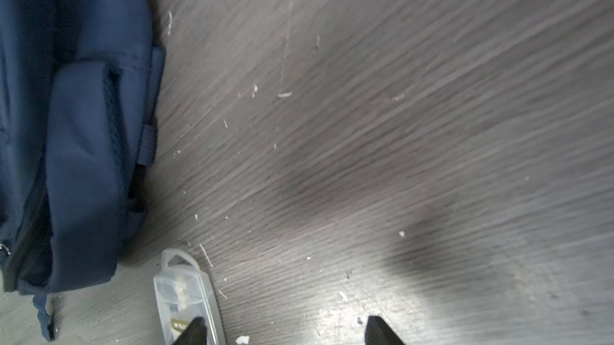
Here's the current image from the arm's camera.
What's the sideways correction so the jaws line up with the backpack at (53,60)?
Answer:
13.4 centimeters left
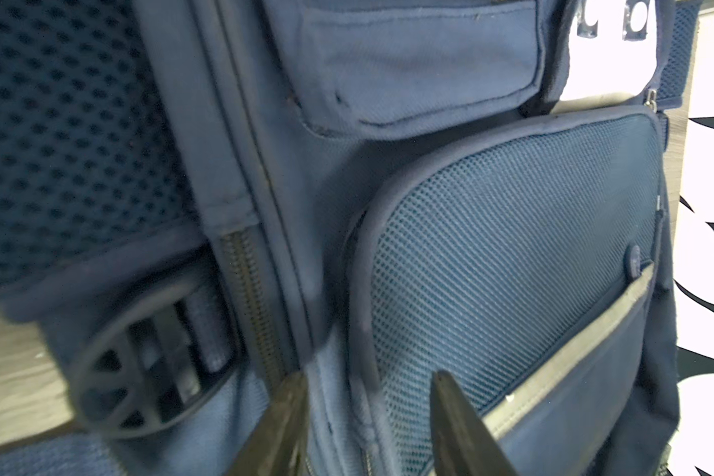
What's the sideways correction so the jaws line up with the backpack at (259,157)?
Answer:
2.3 centimeters left
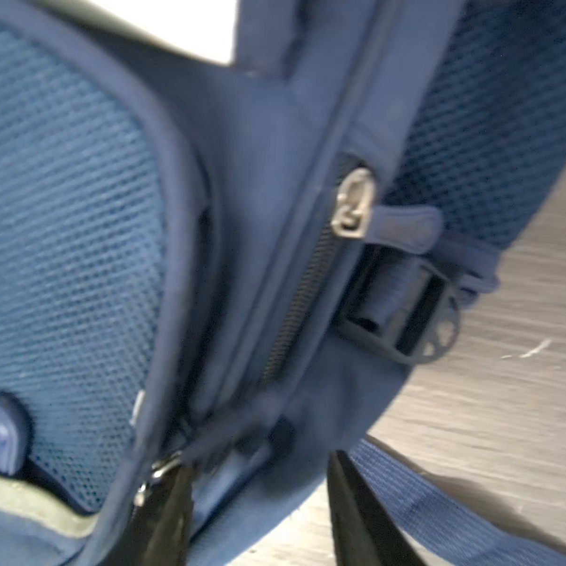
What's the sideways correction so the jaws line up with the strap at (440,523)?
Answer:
7.5 centimeters right
